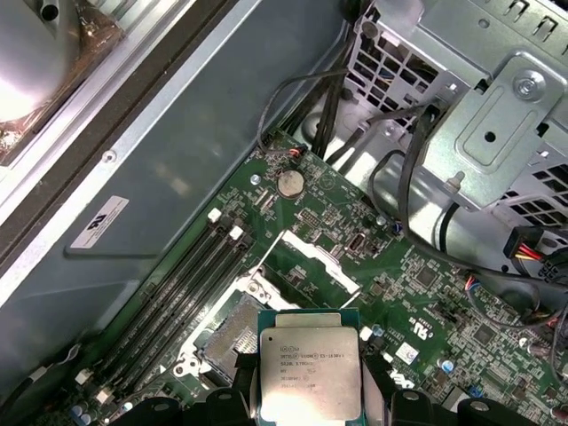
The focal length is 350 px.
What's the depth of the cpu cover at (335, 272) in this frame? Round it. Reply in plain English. Maybe 26 cm.
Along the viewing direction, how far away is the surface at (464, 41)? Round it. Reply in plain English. 19 cm.
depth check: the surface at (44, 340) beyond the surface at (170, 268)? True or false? False
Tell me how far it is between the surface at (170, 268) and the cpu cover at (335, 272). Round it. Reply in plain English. approx 12 cm
